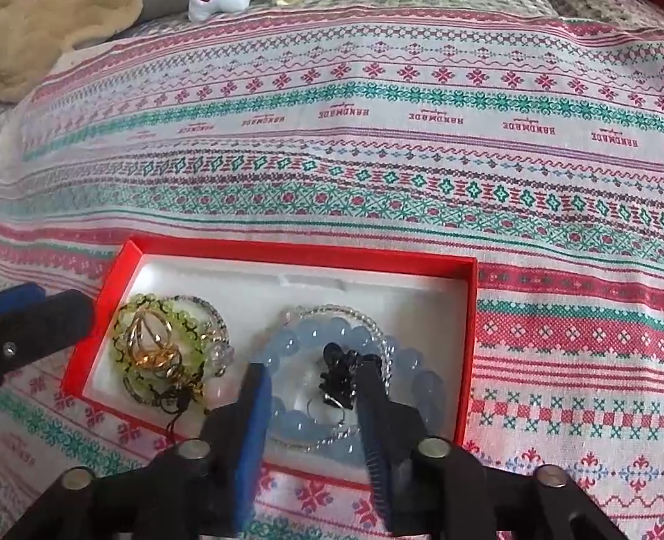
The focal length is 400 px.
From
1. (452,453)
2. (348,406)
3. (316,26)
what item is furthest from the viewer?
(316,26)

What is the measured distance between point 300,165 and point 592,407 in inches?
8.82

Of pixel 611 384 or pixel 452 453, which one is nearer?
pixel 452 453

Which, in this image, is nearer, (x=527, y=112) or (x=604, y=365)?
(x=604, y=365)

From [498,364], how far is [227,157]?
22.6cm

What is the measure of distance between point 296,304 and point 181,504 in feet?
0.397

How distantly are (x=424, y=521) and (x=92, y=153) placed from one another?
422 millimetres

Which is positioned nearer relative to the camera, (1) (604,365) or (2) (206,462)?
(2) (206,462)

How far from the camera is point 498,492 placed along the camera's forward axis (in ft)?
0.221

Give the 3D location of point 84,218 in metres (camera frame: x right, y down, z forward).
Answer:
(-0.211, -0.045, 0.289)

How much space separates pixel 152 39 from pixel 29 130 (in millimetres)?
265

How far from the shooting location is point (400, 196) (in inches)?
9.01

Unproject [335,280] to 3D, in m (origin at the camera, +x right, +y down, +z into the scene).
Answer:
(0.002, 0.005, 0.174)

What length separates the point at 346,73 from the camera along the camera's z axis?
303mm

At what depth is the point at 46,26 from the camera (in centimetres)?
56.1

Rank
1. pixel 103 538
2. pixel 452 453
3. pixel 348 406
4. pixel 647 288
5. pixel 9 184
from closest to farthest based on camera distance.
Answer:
pixel 103 538, pixel 452 453, pixel 348 406, pixel 647 288, pixel 9 184

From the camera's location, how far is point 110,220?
0.272 meters

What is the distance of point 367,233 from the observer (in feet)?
0.714

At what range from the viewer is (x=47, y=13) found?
0.552 meters

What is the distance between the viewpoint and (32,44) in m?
0.571

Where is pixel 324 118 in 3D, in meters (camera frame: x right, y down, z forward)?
(-0.005, -0.119, 0.294)

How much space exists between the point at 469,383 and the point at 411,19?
339 mm

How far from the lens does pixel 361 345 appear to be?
154mm
